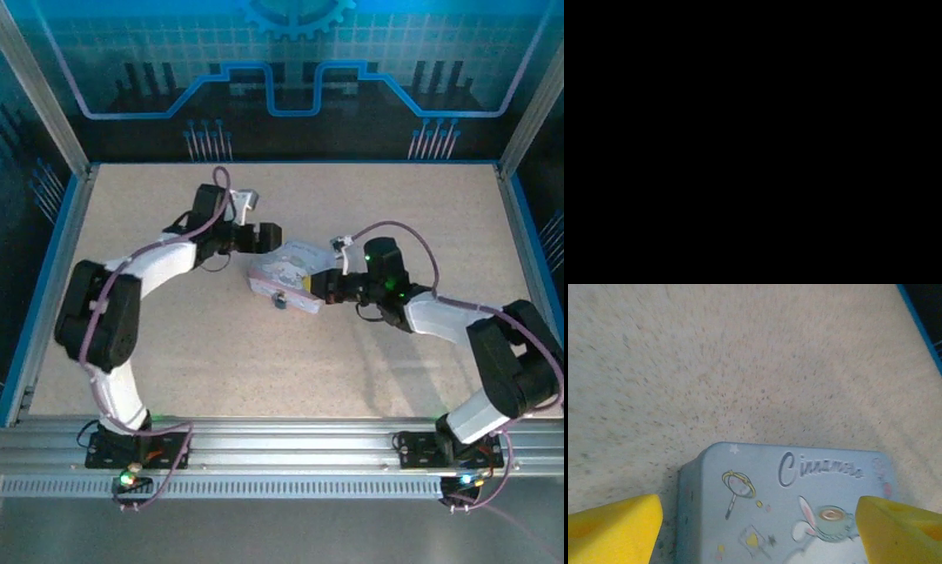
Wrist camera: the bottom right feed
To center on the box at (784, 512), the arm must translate right.
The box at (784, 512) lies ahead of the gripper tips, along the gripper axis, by 0.03m.
